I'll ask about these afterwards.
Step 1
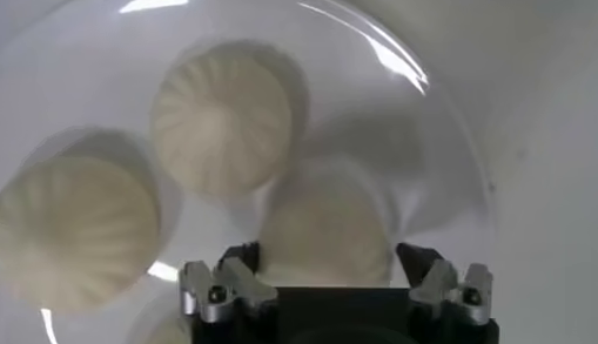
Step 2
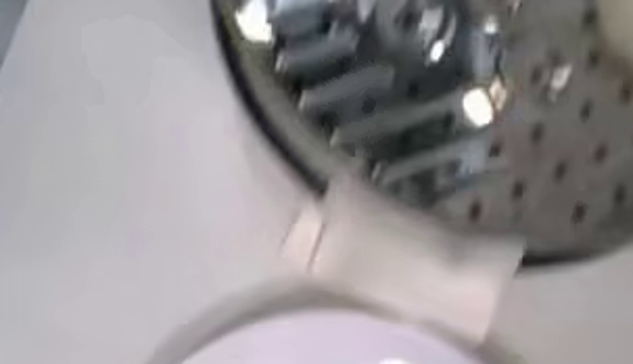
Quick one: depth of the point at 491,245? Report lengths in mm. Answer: It's 282 mm away.
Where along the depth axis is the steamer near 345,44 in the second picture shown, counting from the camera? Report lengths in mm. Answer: It's about 356 mm away.
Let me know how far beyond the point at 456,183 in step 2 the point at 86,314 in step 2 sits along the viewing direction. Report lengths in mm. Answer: Roughly 111 mm.
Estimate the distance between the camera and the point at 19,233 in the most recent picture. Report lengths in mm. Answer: Roughly 469 mm from the viewpoint.
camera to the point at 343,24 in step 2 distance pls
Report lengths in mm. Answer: The camera is 358 mm from the point at 343,24 in step 2.
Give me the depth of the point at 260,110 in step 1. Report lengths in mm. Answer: About 219 mm.
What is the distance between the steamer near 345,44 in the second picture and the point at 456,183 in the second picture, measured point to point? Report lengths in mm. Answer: The distance is about 89 mm.
